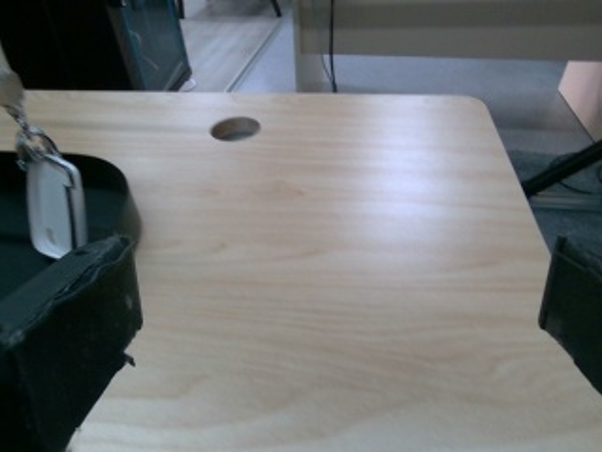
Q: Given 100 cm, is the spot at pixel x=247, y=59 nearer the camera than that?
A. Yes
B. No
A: B
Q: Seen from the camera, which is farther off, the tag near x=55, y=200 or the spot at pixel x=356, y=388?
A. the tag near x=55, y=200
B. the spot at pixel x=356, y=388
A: A
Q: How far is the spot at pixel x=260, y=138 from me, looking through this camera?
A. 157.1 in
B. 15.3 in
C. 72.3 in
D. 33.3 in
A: B
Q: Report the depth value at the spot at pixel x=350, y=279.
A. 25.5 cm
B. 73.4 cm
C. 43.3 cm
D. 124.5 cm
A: A
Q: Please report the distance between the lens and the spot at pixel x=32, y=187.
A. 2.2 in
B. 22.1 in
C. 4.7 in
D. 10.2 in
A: D
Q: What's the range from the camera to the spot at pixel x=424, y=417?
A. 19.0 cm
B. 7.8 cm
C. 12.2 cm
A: A
